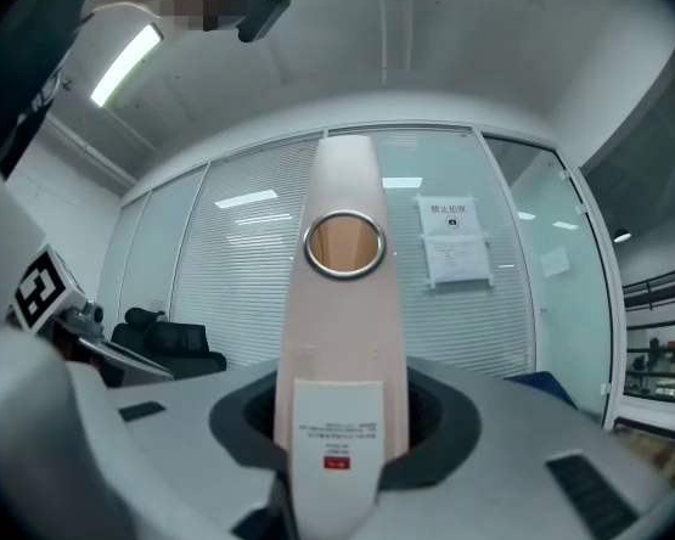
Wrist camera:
depth to the spot at (404, 112) (cm) = 105.9
Euclidean the spot at (423, 279)–the spot at (504, 232) (cm) = 53.6
distance camera to the spot at (207, 141) (cm) = 146.4
